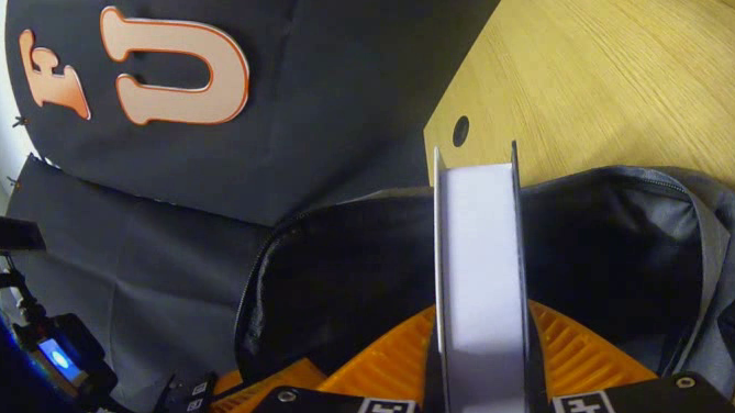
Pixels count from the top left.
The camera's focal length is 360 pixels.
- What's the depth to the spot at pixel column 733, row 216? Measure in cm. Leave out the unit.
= 11.8
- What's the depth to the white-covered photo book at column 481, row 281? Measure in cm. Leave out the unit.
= 13.9
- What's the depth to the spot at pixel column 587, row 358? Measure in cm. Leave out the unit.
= 8.4
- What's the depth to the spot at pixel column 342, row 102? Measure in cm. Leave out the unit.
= 65.2
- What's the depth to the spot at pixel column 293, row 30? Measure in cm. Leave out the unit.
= 49.0
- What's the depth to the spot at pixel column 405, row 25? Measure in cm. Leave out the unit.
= 49.8
